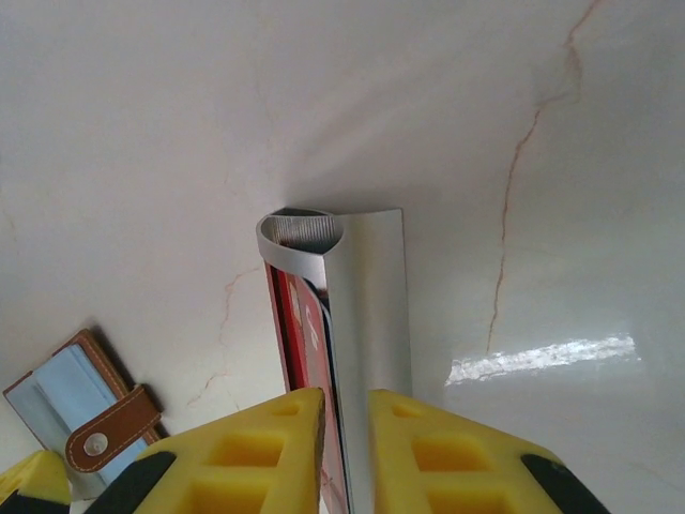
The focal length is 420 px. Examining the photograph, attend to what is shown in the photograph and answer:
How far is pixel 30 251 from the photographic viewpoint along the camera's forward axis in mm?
243

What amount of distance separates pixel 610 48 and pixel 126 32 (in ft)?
0.52

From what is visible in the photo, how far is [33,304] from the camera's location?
0.864 feet

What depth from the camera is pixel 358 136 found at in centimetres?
12.6

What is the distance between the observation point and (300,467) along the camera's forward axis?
61 millimetres

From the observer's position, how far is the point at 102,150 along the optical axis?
7.23 inches

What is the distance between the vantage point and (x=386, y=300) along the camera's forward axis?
0.427 feet

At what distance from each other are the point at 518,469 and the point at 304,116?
11.0cm

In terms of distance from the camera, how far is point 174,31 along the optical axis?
14.5cm

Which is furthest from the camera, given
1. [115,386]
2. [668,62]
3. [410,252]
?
[115,386]

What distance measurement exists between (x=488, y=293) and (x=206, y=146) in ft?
0.36

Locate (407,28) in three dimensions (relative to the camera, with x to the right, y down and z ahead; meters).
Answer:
(0.018, -0.060, 0.110)

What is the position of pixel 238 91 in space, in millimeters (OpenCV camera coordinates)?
(-34, -56, 141)

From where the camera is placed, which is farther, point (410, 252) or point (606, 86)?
point (410, 252)

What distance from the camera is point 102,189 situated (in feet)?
0.63

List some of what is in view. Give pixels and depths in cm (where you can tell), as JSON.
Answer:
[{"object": "silvery card", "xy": [375, 301], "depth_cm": 12.8}, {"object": "red card", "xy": [302, 333]}]

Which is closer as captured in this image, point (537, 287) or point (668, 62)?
point (668, 62)

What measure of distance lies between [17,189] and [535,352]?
10.40 inches
